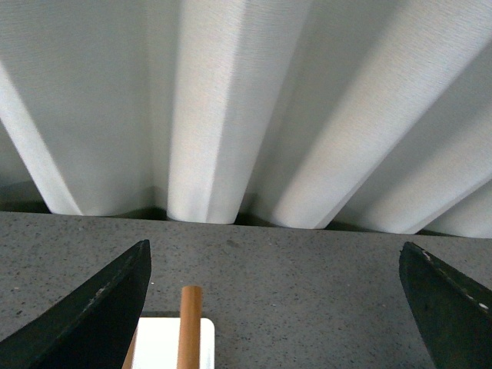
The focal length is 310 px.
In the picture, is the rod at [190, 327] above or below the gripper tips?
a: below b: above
a
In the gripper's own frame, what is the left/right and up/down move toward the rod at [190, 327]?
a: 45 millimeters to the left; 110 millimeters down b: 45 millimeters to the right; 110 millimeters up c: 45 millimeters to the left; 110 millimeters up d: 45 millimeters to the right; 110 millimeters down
a
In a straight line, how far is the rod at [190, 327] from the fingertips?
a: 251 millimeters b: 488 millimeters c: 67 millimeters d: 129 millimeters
d
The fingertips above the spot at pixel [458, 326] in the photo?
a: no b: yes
b
